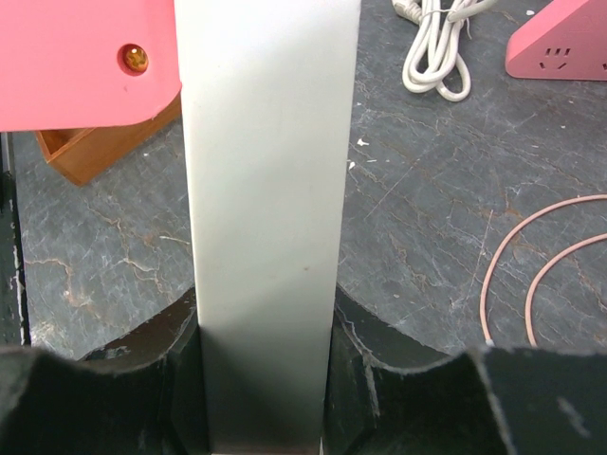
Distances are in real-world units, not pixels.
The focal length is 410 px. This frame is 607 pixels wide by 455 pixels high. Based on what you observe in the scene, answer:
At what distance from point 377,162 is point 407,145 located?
29 millimetres

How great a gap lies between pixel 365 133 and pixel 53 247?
0.327m

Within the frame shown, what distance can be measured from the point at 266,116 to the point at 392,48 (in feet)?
1.266

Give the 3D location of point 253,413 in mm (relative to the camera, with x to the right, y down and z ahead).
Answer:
(-13, 48, 104)

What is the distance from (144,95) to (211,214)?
0.085 ft

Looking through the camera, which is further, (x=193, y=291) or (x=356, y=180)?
(x=356, y=180)

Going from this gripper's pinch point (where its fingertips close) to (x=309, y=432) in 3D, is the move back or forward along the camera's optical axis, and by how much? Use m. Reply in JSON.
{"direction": "back", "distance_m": 0.041}

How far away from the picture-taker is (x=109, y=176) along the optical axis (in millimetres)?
424

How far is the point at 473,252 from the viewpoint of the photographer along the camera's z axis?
0.304 meters

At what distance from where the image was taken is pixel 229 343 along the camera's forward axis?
9.4 cm

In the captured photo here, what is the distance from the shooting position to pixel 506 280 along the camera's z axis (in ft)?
0.953

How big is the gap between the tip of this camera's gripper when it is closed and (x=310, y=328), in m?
0.056

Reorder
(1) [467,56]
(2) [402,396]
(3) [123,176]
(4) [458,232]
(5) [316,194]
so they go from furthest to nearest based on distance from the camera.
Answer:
(3) [123,176], (1) [467,56], (4) [458,232], (5) [316,194], (2) [402,396]

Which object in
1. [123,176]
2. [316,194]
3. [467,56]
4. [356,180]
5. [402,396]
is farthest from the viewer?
[123,176]

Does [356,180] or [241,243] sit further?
[356,180]

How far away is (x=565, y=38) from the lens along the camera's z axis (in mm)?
319

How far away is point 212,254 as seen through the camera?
0.085 meters

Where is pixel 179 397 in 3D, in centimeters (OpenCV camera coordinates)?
(-2.3, 3.2, 7.5)

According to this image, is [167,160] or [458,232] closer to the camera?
[458,232]

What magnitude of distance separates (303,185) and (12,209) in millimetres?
483

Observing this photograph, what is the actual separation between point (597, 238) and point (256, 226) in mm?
291

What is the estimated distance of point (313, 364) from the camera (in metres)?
0.099

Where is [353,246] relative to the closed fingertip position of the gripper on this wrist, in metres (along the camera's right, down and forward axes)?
(0.052, -0.002, 0.177)

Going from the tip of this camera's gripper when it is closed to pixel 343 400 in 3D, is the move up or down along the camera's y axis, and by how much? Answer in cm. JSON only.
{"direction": "down", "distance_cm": 1.8}

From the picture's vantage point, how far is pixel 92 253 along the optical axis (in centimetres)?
38.1

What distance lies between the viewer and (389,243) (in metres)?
0.321

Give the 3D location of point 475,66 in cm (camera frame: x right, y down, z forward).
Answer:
(15.4, -14.5, 38.1)
